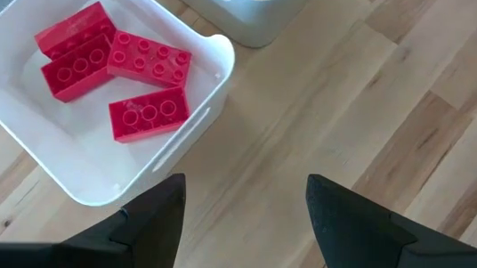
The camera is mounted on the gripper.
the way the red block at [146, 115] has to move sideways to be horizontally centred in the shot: right.
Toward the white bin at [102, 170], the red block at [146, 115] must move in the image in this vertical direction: down.
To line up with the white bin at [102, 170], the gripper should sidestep left.
